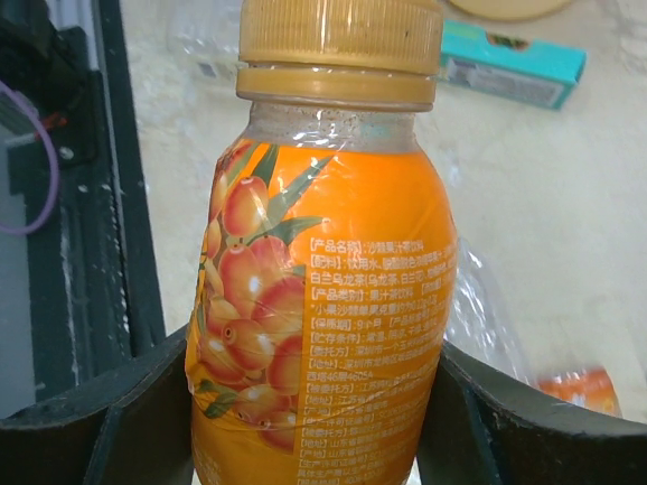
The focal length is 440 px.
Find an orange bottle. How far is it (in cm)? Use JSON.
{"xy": [328, 260], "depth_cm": 7.7}
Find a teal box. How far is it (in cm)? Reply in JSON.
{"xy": [537, 73], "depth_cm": 44.3}
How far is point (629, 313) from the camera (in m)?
0.428
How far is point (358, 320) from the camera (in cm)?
8.0
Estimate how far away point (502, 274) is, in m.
0.451
